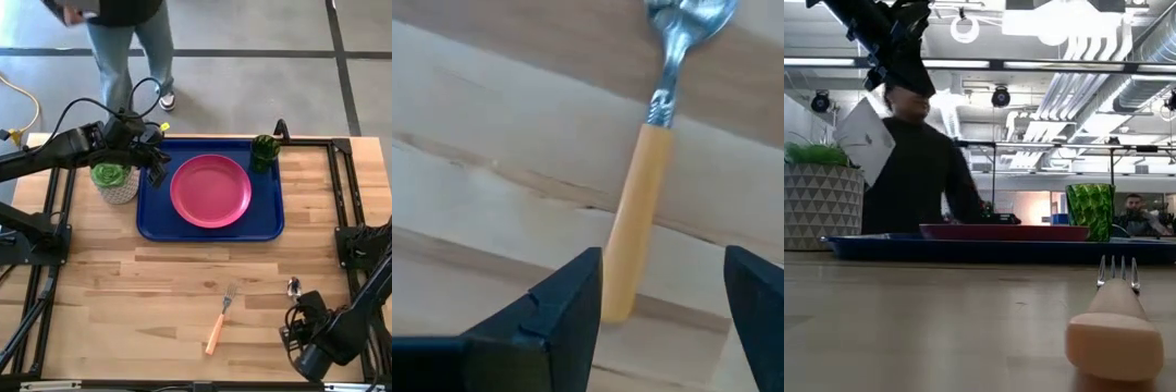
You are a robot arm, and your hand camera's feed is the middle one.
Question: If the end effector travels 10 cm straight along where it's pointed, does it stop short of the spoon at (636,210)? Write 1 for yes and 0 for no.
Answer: 0

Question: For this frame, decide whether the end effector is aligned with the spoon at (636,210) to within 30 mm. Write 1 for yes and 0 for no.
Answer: 1

